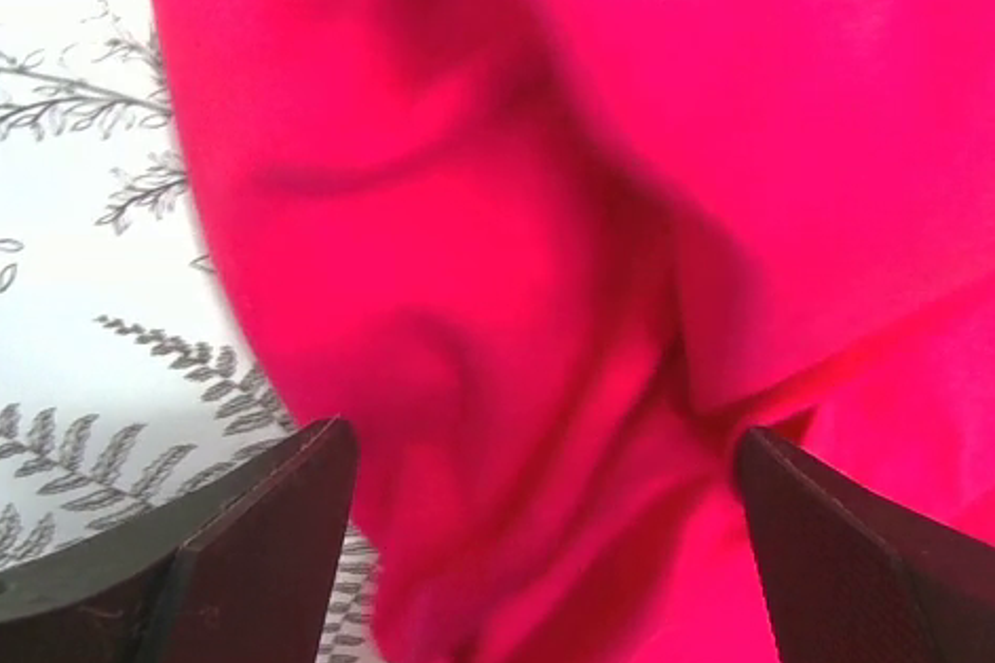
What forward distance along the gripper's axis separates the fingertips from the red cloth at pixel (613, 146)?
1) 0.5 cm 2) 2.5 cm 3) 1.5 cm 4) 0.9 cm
2)
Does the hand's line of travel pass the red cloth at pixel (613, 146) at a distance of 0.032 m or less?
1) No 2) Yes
1)
